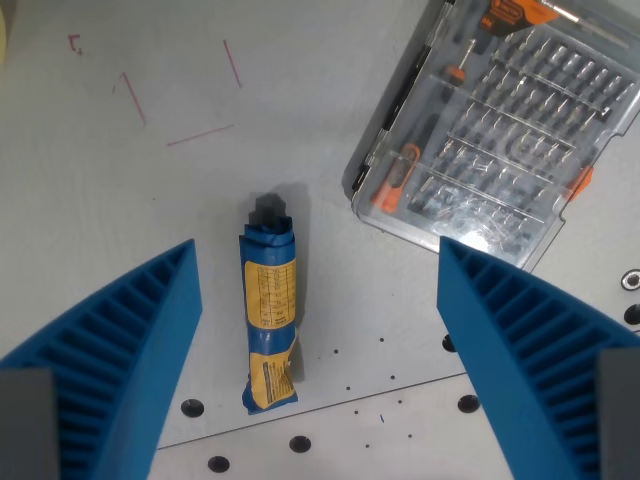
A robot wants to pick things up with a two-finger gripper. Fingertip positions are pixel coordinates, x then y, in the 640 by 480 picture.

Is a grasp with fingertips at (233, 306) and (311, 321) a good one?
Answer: Yes

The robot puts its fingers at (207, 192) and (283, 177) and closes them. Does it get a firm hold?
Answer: No

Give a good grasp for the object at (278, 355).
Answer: [[233, 313], [310, 312]]

